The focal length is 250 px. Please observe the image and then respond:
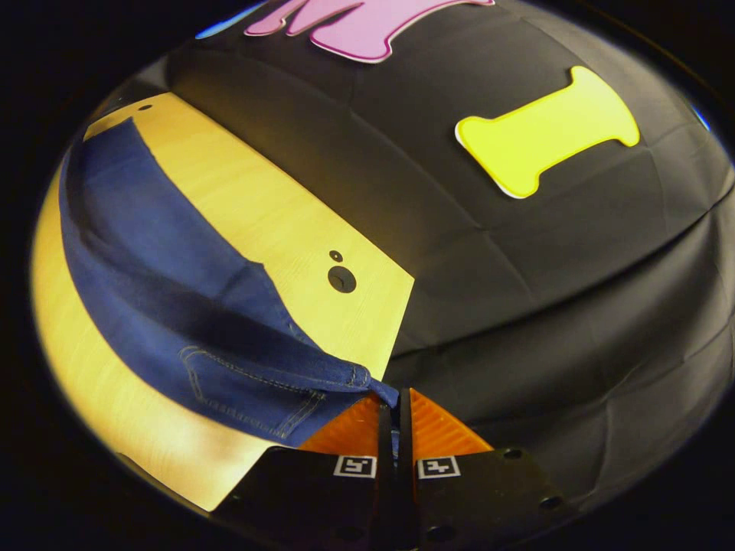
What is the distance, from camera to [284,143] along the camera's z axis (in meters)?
0.360

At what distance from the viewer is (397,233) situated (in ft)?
1.411

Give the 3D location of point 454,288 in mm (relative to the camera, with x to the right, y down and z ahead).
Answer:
(174, 29, 468)

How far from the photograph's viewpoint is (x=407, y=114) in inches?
10.37

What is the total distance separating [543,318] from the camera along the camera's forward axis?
404 millimetres

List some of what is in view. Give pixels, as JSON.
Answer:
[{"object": "table", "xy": [261, 214]}]

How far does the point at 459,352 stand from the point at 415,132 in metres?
0.522

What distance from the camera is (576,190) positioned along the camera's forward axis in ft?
0.785

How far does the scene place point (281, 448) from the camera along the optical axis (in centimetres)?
6.1

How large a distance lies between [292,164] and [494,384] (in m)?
0.639

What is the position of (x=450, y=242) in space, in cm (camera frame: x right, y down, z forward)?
(14.1, -6.6, 39.8)

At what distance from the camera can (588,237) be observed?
0.914 ft

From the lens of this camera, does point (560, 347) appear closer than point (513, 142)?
No

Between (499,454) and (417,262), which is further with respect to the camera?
(417,262)

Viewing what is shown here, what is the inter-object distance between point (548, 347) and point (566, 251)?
0.727ft

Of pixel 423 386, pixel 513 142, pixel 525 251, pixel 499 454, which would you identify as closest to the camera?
pixel 499 454

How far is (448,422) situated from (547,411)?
0.459 m

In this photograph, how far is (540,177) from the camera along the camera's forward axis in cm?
25.0
